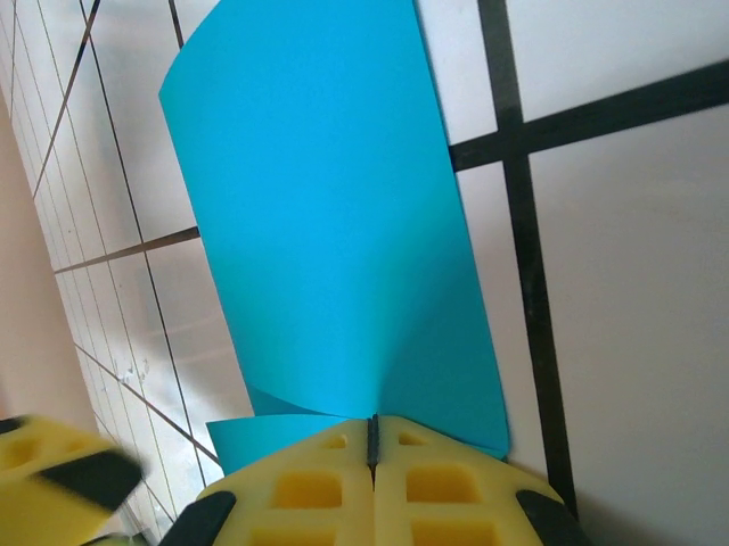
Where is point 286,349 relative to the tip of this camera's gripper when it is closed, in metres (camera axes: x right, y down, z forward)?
(-0.022, -0.015, 0.025)

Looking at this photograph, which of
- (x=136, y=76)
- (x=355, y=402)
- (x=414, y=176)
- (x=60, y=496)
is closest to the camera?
(x=414, y=176)

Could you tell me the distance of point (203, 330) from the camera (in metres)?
0.175

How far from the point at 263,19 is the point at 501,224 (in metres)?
0.066

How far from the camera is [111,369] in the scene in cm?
39.7

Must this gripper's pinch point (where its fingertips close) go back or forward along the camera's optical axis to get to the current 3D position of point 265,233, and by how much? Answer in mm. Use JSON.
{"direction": "forward", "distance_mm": 19}

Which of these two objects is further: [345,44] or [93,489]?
[93,489]

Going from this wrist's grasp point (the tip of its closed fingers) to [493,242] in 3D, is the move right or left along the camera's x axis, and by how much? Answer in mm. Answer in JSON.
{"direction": "right", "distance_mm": 17}

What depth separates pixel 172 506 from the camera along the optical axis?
1.062 feet

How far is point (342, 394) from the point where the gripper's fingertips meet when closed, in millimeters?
15

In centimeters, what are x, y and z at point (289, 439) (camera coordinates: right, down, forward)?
(-2.1, 4.5, 12.5)

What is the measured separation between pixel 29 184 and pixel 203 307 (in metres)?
0.612

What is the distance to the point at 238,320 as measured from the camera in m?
0.139

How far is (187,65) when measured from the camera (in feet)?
0.399

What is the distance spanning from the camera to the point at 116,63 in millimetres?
181

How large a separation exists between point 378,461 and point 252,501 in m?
0.020

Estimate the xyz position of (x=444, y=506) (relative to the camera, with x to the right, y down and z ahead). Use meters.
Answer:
(0.011, 0.031, 0.060)

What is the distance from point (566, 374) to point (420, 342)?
2.6 centimetres

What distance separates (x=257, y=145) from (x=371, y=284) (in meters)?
0.045

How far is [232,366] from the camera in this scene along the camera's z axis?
15.8cm

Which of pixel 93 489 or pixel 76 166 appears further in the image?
pixel 76 166

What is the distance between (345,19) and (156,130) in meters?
0.114

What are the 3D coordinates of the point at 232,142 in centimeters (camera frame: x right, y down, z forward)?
(-3.3, -3.4, 11.4)

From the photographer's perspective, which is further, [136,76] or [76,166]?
[76,166]

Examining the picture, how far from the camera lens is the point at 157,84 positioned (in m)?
0.151

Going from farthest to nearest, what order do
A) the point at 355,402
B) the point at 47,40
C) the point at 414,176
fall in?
the point at 47,40
the point at 355,402
the point at 414,176

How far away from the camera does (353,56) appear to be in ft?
0.247
